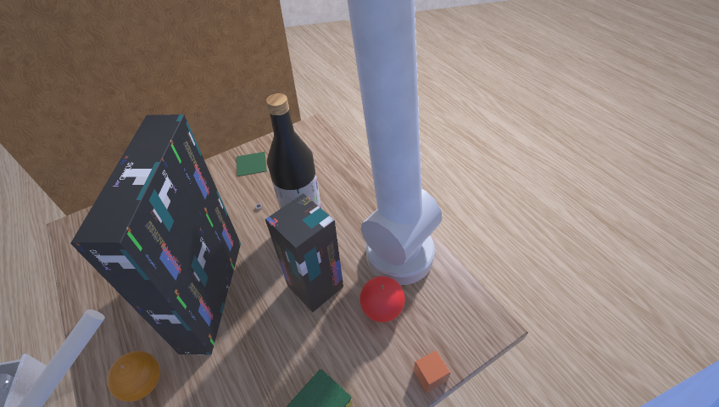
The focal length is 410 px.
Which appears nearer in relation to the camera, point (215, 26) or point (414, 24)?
point (414, 24)

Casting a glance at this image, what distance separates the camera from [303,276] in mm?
613

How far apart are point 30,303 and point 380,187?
1.844 metres

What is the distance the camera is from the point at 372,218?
2.148 ft

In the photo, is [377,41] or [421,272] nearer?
[377,41]

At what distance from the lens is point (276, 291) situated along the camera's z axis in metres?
0.730

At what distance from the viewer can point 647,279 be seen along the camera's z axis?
1687 mm

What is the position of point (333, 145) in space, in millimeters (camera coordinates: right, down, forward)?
(-61, -137, 978)

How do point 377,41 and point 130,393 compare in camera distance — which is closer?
point 377,41

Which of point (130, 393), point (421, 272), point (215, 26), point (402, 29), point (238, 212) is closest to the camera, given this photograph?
point (402, 29)

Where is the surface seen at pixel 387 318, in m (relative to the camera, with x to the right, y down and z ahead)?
(0.045, 0.180, 0.649)

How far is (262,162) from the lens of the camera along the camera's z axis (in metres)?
0.946

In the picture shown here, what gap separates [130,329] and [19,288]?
1.525 metres

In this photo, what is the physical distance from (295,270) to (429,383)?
0.825 ft

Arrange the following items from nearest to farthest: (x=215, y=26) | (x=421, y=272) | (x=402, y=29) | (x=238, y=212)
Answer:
(x=402, y=29)
(x=421, y=272)
(x=238, y=212)
(x=215, y=26)

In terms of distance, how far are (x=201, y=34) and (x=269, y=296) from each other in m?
0.620

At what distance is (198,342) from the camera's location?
2.044 ft

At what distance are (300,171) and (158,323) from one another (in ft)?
0.976

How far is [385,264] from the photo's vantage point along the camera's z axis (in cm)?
71.6

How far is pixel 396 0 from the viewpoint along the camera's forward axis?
414 millimetres

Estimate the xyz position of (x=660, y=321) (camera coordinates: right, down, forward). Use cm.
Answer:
(114.0, 44.9, 156.8)

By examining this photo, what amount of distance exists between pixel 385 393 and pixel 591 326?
128.4 centimetres

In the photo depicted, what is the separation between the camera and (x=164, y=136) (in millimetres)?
537
